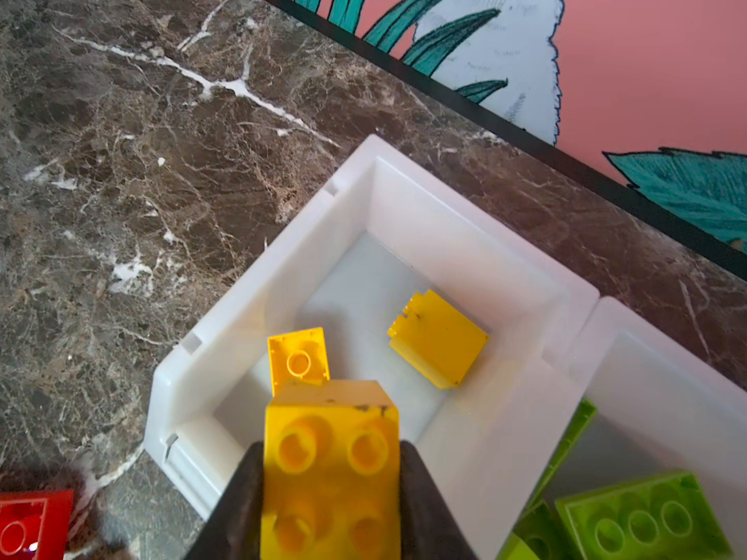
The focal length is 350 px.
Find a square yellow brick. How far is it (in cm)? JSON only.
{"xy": [298, 350], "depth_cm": 19.0}
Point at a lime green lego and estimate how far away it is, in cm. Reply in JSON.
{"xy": [648, 518], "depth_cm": 15.7}
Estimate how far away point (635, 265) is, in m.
0.226
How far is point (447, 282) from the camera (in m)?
0.207
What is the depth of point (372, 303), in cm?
22.1
